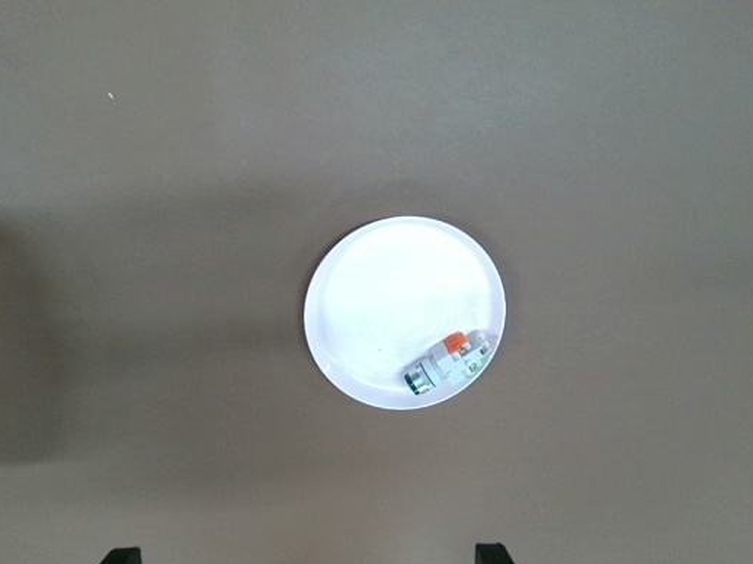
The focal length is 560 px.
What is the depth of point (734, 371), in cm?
56.0
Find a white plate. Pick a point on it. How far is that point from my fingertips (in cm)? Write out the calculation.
Where the fingertips would meet: pixel (309, 555), depth ≈ 16.4 cm
White plate: pixel (406, 282), depth ≈ 51.9 cm
Forward = object depth − fingertip depth = 51.9 − 16.4 = 35.5 cm
Right of the fingertips ≈ 6.6 cm
Down from the fingertips ≈ -12.3 cm
Total distance = √(forward² + right² + down²) = √(35.5² + 6.6² + (-12.3)²) = 38.1 cm
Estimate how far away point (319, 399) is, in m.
0.56
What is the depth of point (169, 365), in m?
0.55
